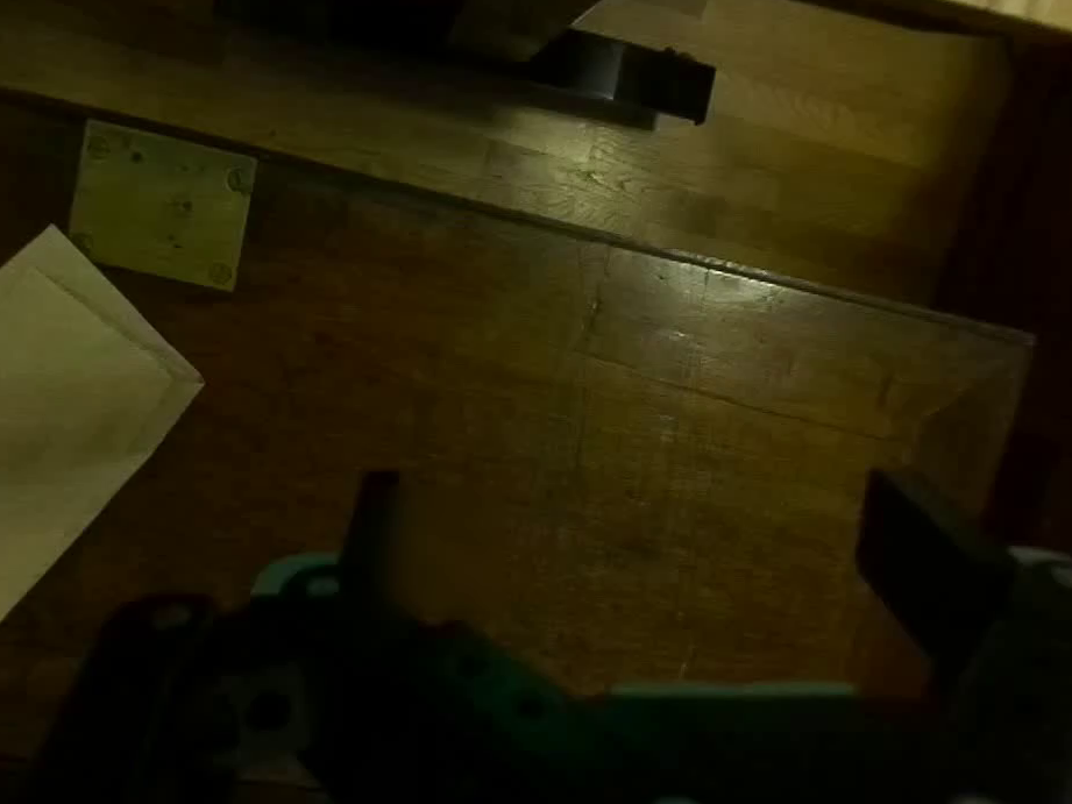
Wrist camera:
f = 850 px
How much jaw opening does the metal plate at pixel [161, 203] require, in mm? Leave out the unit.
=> 81
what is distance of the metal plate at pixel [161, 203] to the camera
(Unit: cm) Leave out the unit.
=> 41.8
